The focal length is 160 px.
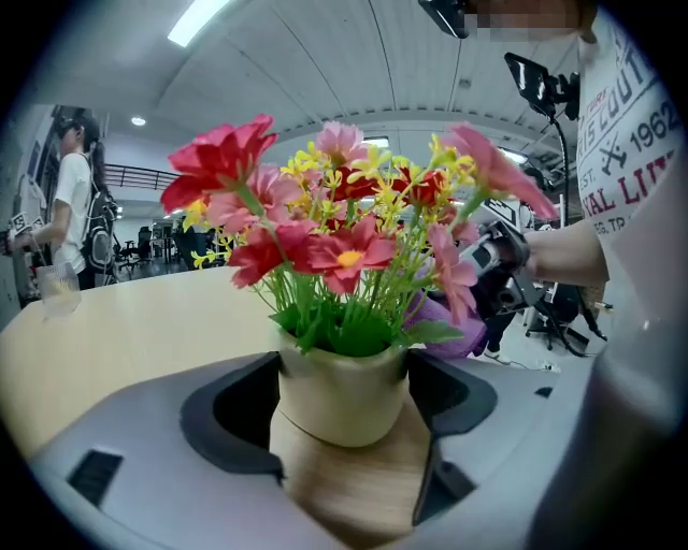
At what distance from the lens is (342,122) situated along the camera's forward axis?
201.7 centimetres

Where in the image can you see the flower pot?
(342, 392)
